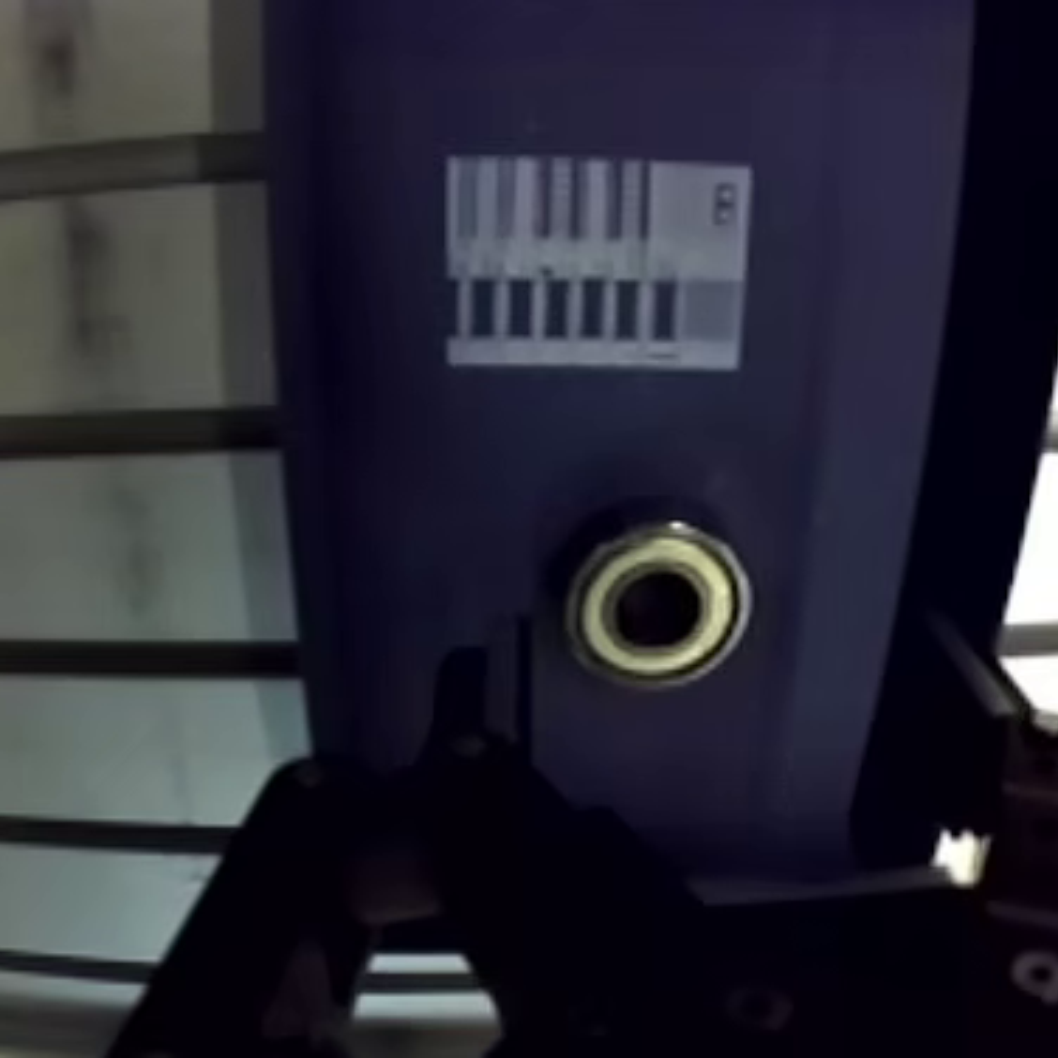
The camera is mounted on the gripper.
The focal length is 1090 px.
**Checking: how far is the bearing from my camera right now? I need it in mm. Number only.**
202

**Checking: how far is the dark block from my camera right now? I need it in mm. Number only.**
184

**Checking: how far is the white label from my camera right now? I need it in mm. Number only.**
176

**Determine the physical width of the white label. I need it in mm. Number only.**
36

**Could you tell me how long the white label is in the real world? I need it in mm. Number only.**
51

